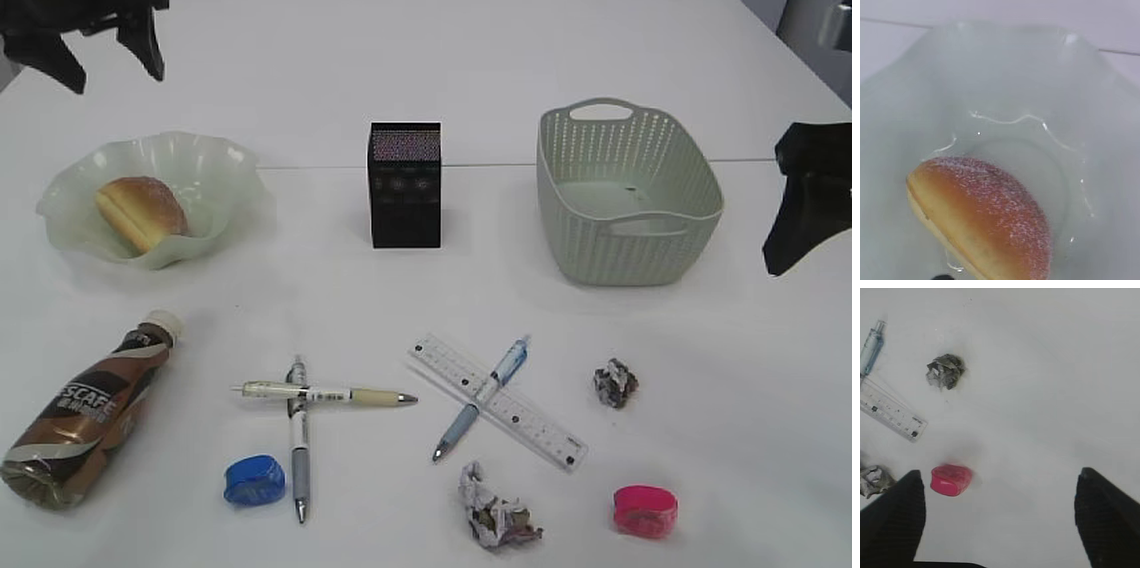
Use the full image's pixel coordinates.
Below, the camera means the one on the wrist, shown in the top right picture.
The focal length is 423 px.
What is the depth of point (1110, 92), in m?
0.277
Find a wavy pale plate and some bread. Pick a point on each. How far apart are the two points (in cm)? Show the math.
Wavy pale plate: at (1118, 215), depth ≈ 30.3 cm
Bread: at (982, 228), depth ≈ 24.5 cm
Difference in the image plane ≈ 8.7 cm
Depth difference = 30.3 - 24.5 = 5.8 cm
Total distance = √(difference in the image plane² + depth difference²) = √(8.7² + 5.8²) = 10.5 cm
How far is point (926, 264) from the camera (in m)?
0.288
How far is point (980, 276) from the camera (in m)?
0.259
